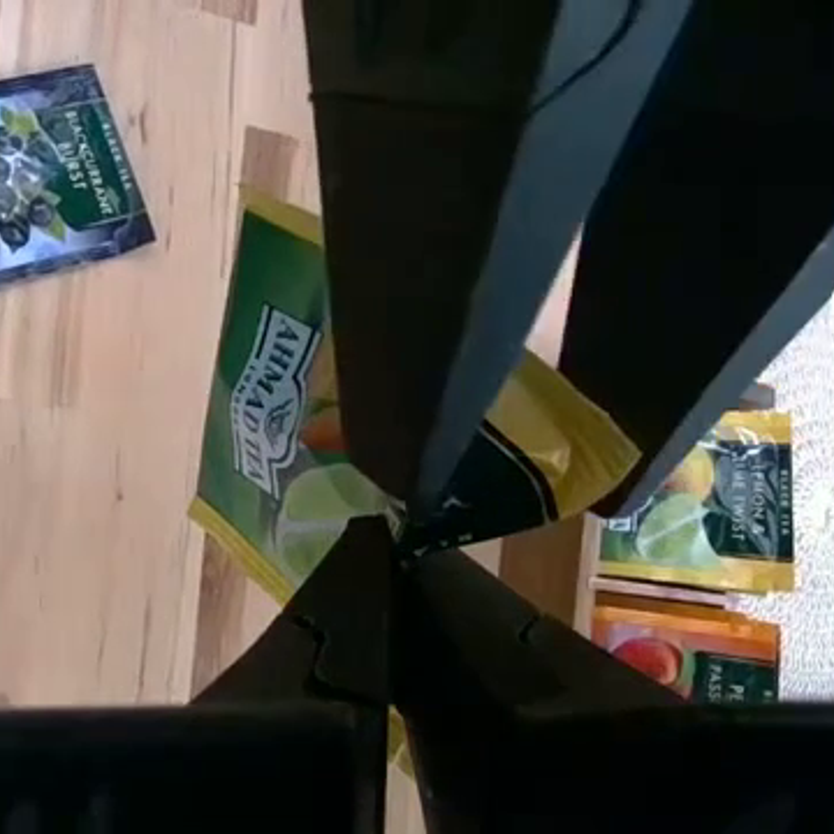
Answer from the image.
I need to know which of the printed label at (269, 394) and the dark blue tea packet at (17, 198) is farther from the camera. the dark blue tea packet
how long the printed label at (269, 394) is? ~2.8 centimetres
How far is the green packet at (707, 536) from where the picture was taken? ~27.1 centimetres
